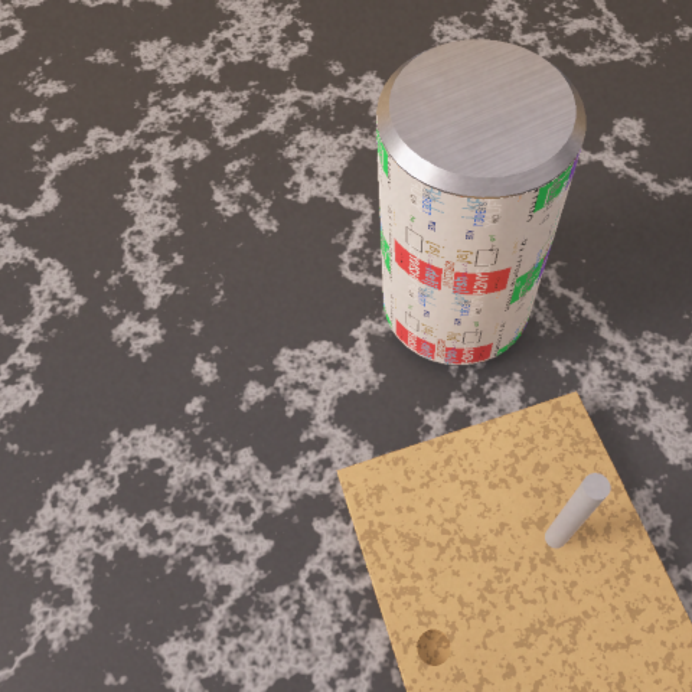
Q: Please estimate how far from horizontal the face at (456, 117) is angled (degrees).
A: 0°
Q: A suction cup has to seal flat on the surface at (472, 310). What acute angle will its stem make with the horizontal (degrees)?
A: 0°
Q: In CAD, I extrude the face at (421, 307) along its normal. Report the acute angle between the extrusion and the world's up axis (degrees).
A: 90°
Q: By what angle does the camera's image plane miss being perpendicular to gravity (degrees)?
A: 28°
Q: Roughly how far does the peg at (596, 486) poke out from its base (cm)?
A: 7 cm
